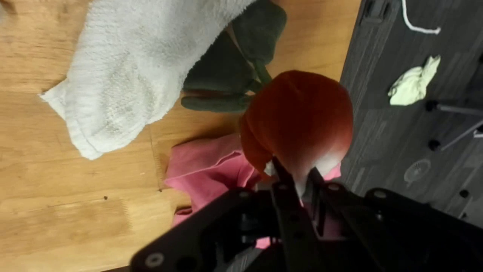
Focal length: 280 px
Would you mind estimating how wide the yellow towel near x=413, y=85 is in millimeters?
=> About 264 mm
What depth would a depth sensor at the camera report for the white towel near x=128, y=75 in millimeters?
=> About 247 mm
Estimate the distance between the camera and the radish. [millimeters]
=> About 153 mm
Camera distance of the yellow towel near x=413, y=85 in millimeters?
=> About 1343 mm
